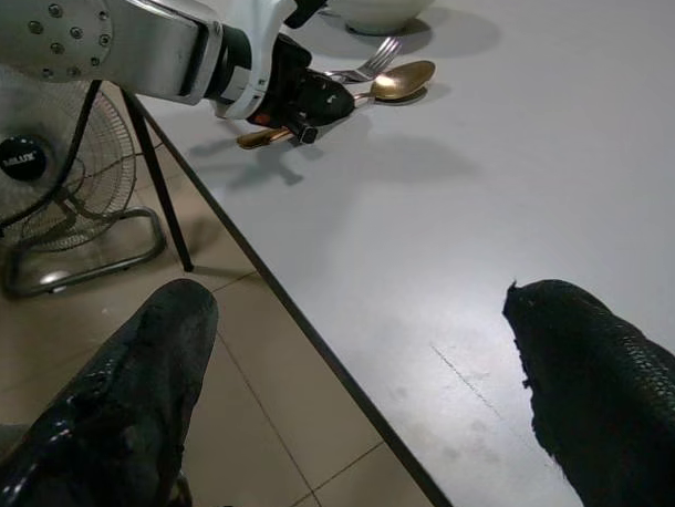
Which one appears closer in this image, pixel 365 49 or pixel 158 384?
pixel 158 384

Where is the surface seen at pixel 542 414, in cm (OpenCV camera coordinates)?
(3.9, 3.1, 8.6)

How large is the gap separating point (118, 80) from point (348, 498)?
78.4cm

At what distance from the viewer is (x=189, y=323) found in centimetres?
8.5

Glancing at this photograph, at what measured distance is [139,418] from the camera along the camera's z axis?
0.063 m

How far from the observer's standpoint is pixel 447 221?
27.3cm

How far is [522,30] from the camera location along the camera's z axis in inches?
18.46

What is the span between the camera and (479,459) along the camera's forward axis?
18.1 cm

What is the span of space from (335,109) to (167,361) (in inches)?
11.39

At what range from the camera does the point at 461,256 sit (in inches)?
10.03

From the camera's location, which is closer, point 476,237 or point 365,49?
point 476,237

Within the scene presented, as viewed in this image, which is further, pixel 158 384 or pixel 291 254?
pixel 291 254

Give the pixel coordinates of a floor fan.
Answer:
[45,158]

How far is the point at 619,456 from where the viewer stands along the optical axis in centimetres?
6.4

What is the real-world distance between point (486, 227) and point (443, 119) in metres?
0.121

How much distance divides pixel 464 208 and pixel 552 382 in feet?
0.687

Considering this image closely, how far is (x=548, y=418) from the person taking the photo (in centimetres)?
8.4

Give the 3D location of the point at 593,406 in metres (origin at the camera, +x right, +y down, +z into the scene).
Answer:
(0.040, 0.024, 0.070)
